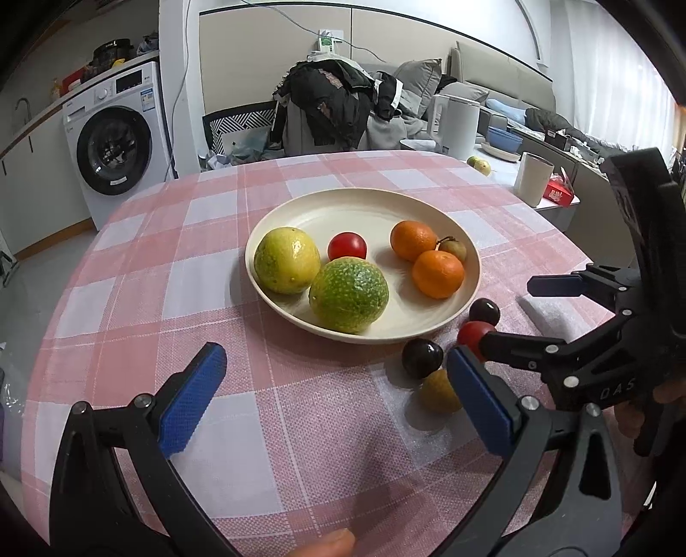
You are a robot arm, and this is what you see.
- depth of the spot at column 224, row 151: 1.74 metres
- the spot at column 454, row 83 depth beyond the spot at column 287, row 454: 1.30 metres
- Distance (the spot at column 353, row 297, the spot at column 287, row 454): 0.11 metres
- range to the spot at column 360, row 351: 0.19 metres
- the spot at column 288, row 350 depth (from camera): 0.19 metres
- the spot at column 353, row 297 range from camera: 0.17 metres
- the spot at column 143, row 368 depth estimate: 0.16 metres
